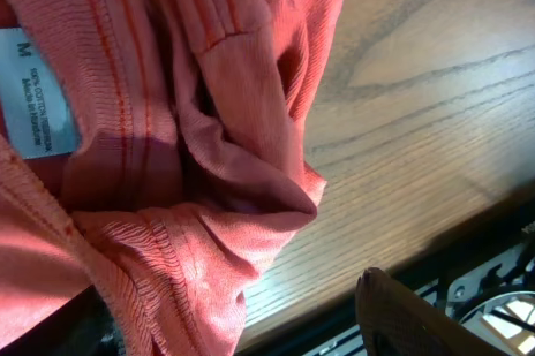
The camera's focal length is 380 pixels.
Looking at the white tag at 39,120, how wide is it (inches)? I'd estimate 0.6in.
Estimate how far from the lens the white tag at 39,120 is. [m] I'd estimate 0.096m.
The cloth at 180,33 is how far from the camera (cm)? The cloth at 180,33 sits about 9.1cm away.
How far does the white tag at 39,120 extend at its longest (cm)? It's about 3.2cm long.
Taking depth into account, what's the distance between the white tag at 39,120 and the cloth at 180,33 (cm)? Around 4.3cm.
